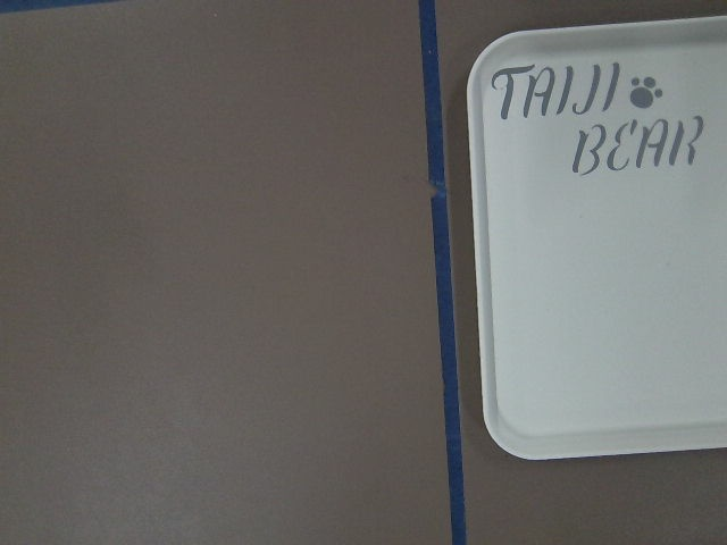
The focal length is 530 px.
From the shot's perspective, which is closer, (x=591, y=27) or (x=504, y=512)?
(x=591, y=27)

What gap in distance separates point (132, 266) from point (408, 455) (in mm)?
222

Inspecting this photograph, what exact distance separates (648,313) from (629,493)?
0.404 ft

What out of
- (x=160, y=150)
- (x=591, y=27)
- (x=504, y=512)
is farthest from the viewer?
(x=504, y=512)

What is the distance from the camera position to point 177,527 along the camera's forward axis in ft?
1.204

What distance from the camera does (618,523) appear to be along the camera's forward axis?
357mm

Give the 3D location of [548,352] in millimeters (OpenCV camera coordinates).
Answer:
(119, 50, 343)

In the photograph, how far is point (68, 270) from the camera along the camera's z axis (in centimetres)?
34.8

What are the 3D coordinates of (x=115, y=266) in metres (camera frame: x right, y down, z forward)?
(-0.163, -0.006, 0.347)

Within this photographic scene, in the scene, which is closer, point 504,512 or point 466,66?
point 466,66

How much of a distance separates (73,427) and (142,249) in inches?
5.27

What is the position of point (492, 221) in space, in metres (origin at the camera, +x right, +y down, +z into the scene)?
(0.081, -0.034, 0.334)

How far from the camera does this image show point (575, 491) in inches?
13.97

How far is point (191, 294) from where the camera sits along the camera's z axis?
34.8 cm

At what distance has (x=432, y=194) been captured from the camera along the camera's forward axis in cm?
33.5

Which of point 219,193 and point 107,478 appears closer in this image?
point 219,193

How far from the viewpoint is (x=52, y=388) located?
35.8 centimetres

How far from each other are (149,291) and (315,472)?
0.165 meters

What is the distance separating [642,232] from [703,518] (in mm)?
201

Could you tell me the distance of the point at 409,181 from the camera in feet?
1.098

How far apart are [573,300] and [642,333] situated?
5.0cm

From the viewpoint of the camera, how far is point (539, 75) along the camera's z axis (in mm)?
323

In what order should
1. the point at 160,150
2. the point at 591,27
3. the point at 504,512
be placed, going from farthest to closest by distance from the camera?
the point at 504,512 > the point at 160,150 > the point at 591,27
